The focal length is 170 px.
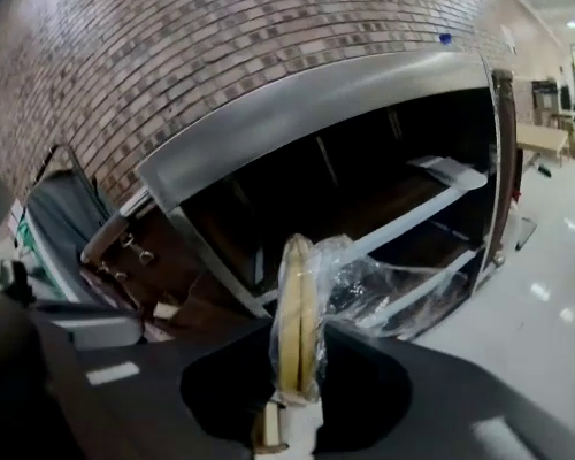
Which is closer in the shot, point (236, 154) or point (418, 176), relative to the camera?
point (236, 154)

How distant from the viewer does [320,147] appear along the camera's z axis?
628 millimetres

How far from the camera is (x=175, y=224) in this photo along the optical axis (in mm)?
240

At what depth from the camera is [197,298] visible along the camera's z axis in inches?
11.33

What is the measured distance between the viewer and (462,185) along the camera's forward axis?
31.1 centimetres

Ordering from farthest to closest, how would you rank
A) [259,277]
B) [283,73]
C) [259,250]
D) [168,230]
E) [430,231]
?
[430,231] → [259,250] → [259,277] → [168,230] → [283,73]

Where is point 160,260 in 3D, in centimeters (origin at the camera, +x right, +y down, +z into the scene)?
(-23.9, 5.5, 29.0)

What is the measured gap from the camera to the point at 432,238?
579 mm

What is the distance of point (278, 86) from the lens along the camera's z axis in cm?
18.5

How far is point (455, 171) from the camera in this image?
1.082ft

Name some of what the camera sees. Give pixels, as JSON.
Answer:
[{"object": "slipper", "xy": [296, 285]}]

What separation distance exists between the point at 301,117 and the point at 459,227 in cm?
75.8

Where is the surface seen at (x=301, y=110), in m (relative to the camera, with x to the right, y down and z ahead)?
(0.016, -0.154, 0.200)

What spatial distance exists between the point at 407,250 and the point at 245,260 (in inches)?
24.44

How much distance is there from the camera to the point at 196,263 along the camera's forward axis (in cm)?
30.6

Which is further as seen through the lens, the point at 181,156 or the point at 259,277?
the point at 259,277

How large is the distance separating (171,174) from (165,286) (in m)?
0.240

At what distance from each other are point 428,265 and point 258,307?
0.594m
